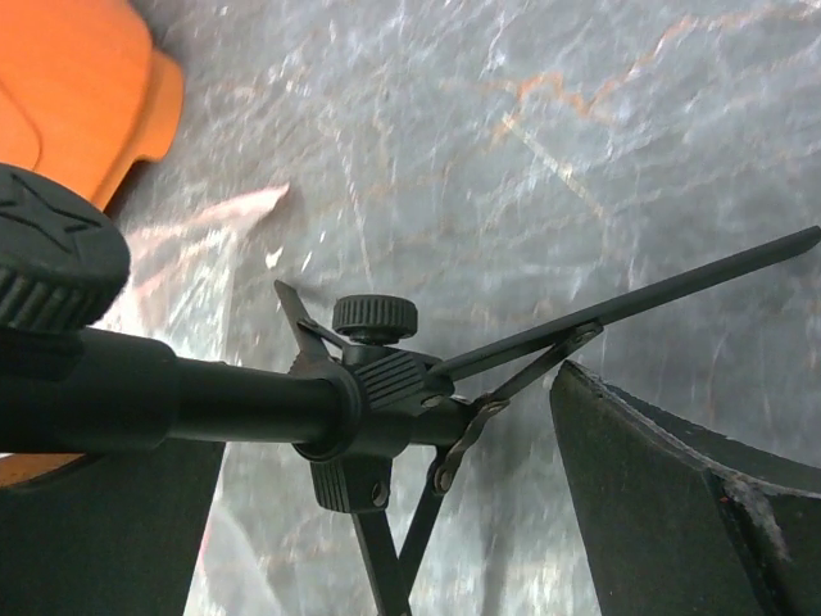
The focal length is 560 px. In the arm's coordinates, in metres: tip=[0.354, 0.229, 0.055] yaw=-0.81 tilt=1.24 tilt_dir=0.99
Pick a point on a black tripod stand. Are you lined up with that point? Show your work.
Black tripod stand: at (370, 392)
Where the gripper would land if lowered vertically: (390, 372)
Error right in the image ≈ 0.011 m (measured parallel to the ground, though from here the point appears left of the landing spot)
Error up in the image ≈ -0.009 m
Image right, in the arm's axes = (cos(yaw), sin(yaw)) = (cos(-0.81), sin(-0.81)) = (0.689, -0.724)
Image up, in the arm's axes = (-sin(yaw), cos(yaw)) = (0.724, 0.689)
Move = error right · image right + error up · image up = 0.011 · (0.689, -0.724) + (-0.009) · (0.724, 0.689) = (0.001, -0.014) m
Goal = tip + move = (0.354, 0.229) + (0.001, -0.014) = (0.355, 0.215) m
Distance to move = √(0.001² + (-0.014)²) = 0.014 m
Lined up (within 0.02 m)? 0.014 < 0.02, so yes
